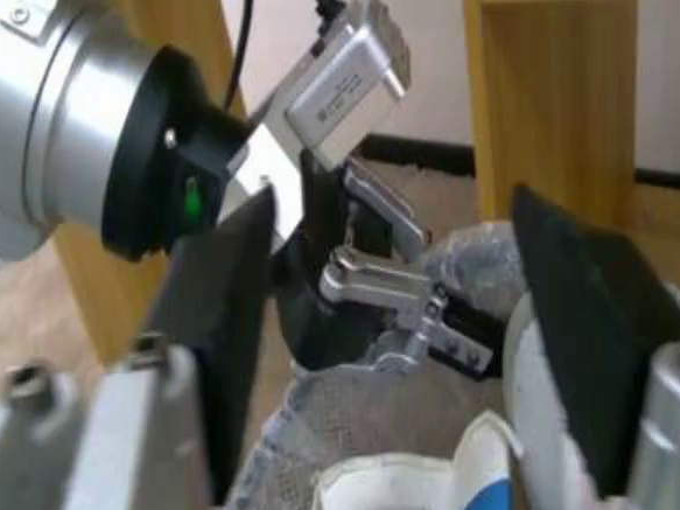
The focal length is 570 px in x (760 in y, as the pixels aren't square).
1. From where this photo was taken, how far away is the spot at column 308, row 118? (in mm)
210 millimetres
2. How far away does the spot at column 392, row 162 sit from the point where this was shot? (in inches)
42.6 inches
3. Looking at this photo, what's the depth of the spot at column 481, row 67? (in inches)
16.7 inches
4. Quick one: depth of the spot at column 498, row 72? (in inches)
17.2 inches
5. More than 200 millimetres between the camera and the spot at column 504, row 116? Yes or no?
yes
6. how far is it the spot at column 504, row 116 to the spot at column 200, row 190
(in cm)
30.5 centimetres
